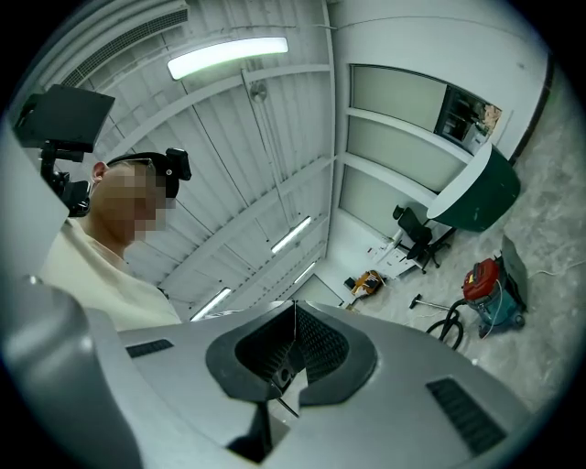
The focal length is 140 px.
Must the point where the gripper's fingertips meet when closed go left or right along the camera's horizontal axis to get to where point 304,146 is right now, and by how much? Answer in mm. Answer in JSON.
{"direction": "right", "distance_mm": 210}

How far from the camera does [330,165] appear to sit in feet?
9.21

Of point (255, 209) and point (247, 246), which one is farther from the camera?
point (247, 246)

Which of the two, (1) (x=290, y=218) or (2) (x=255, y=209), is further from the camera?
(1) (x=290, y=218)

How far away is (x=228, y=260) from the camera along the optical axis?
2.63 meters

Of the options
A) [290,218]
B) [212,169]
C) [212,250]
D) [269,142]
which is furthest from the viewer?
[290,218]

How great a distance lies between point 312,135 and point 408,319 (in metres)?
3.35

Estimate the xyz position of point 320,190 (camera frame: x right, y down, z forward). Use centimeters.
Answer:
(68.4, -114.5, 339.3)

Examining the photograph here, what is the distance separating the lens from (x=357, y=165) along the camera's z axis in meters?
2.52

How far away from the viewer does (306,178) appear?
251.1cm

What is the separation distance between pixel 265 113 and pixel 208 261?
2.52 metres

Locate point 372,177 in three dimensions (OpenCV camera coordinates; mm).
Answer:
(1688, -1234, 2596)

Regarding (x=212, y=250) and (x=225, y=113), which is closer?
(x=225, y=113)

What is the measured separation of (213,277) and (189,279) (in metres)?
0.50

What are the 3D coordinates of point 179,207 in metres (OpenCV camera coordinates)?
(-1.426, -0.344, 1.425)

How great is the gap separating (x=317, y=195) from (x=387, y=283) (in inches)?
132.18

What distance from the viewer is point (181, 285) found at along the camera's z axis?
6.849 ft

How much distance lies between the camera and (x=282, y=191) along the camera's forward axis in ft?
7.68

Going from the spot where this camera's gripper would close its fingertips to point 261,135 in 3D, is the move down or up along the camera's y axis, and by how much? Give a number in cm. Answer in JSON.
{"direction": "up", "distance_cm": 123.2}

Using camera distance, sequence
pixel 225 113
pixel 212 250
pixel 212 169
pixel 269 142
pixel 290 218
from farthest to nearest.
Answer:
pixel 290 218 > pixel 212 250 > pixel 269 142 > pixel 212 169 > pixel 225 113

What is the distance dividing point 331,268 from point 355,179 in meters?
4.57

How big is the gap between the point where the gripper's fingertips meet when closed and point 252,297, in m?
4.99

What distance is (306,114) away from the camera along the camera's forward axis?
182.0 centimetres

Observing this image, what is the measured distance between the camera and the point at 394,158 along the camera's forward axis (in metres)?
1.96

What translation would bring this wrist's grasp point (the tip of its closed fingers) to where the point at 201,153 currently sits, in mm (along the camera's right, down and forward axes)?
(-1028, -979, 1161)

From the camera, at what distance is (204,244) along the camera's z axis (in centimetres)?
198.2

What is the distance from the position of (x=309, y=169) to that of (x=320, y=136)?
69.2 centimetres
